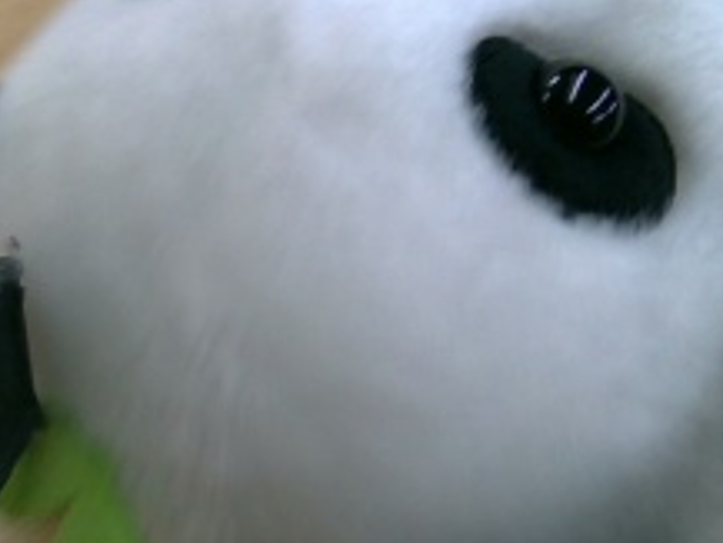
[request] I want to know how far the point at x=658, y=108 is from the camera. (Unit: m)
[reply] around 0.079 meters
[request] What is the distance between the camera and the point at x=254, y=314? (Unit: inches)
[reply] around 2.9 inches
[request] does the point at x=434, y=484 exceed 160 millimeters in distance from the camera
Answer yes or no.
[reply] no
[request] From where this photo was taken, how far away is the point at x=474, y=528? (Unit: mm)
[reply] around 71 millimeters
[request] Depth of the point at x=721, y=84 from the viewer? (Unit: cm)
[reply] around 7.9 centimeters
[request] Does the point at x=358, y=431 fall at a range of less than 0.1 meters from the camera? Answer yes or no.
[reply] yes
